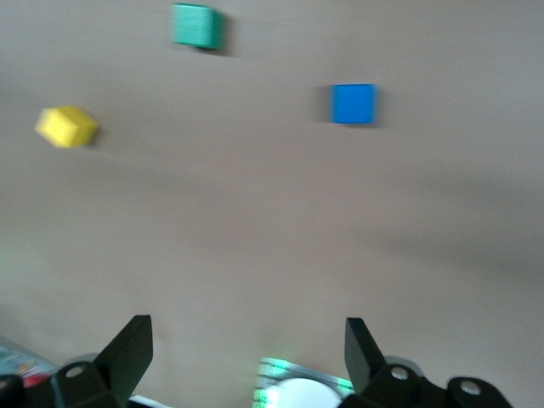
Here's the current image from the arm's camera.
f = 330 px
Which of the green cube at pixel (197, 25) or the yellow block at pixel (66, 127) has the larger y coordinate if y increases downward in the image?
the yellow block
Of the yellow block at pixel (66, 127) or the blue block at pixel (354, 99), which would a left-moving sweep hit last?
the yellow block
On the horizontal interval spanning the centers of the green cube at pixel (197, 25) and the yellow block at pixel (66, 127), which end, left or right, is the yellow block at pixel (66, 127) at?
left
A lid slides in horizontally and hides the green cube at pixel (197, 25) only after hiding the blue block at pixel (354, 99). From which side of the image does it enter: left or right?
right
